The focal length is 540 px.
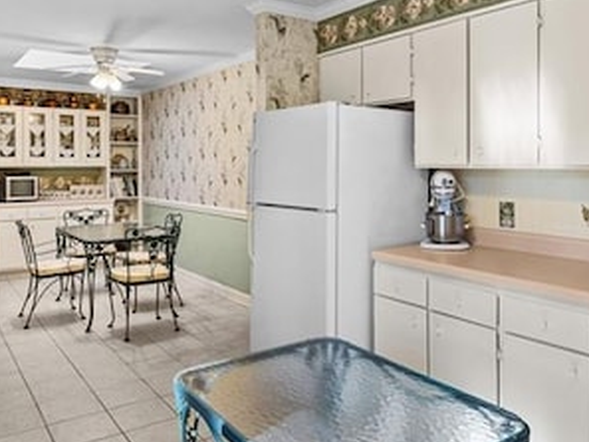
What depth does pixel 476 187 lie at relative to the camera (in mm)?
3200

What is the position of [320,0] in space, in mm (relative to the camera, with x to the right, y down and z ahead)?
(186, -1573, 3706)

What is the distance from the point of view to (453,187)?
3113 mm

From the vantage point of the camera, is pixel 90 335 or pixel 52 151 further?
pixel 52 151

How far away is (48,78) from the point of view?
6987mm

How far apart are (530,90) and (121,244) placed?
4185 mm

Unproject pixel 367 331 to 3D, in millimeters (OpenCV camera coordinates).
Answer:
(426, 621, 3181)

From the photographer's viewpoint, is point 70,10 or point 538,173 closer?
point 538,173

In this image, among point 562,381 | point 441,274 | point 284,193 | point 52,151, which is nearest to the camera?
point 562,381

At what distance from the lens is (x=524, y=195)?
296 centimetres

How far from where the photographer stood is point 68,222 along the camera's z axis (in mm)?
6699

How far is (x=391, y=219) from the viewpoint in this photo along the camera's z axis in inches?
127

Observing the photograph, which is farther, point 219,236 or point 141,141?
point 141,141

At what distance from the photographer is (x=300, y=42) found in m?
3.91

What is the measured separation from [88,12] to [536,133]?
3307mm

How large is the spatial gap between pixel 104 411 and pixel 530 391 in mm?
2333

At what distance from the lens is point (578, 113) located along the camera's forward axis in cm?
242

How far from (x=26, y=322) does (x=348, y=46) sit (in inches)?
147

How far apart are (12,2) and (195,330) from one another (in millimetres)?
2902

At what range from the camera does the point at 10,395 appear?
3522 mm

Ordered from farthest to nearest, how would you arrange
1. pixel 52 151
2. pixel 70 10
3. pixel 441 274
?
pixel 52 151, pixel 70 10, pixel 441 274

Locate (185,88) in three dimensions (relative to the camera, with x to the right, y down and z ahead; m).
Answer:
(-1.35, -1.67, 6.63)

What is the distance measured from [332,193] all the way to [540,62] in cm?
125
